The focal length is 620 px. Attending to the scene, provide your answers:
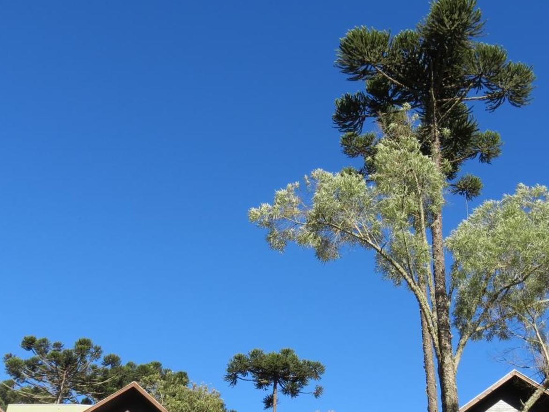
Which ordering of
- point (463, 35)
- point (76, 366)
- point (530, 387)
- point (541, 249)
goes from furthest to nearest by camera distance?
point (76, 366), point (530, 387), point (463, 35), point (541, 249)

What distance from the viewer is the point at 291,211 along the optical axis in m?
18.5

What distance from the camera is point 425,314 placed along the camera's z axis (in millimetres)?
16396

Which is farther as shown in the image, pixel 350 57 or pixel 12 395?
pixel 12 395

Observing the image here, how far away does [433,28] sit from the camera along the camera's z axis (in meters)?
19.5

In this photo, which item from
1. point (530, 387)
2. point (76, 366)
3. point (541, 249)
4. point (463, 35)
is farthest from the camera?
point (76, 366)

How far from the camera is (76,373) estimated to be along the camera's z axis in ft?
162

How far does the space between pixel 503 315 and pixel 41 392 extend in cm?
4403

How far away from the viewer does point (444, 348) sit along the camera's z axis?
15817 millimetres

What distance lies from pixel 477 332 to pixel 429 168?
484cm

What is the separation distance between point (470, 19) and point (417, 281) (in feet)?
27.8

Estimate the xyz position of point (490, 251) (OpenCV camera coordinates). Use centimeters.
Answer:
(570, 120, 1585)

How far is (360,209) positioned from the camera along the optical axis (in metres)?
17.7

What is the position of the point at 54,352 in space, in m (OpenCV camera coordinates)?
(-16.65, 11.26, 48.62)

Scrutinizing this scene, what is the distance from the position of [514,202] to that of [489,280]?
2.33 m

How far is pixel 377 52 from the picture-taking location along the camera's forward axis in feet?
66.8

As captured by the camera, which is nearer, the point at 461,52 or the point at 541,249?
the point at 541,249

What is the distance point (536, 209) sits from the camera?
1648 cm

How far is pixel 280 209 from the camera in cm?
1857

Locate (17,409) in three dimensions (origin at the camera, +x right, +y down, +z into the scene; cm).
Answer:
(-1357, 1085, 3391)

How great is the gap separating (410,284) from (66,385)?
40.6 meters

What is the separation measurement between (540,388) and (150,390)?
3763 centimetres

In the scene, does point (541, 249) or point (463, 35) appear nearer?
point (541, 249)
